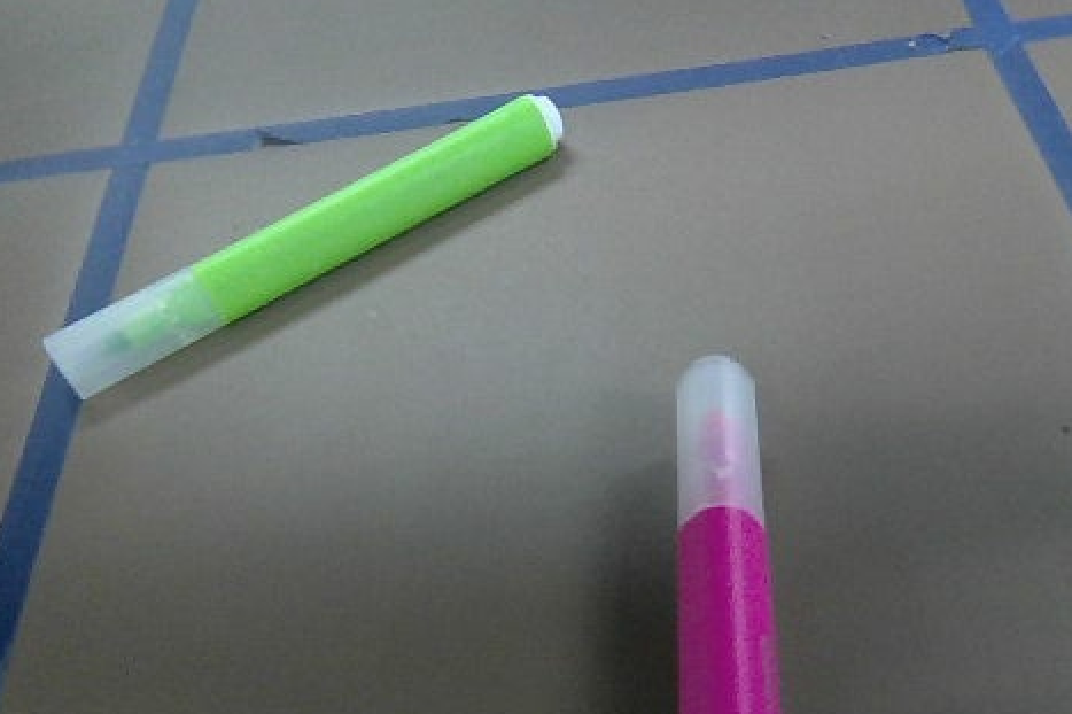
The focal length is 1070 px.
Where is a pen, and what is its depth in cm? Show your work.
Position in the image: (138, 329)
Opposite edges: (59, 370), (559, 116)
Size in the image = √((559 - 59)² + (370 - 116)²) = 561 px
True size ≈ 13.1 cm
Distance from the camera = focal length · true size / size in the image = 1070 · 13.1 / 561 = 25.0 cm
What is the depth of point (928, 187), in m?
0.26
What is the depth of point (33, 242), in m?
0.28
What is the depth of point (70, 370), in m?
0.23
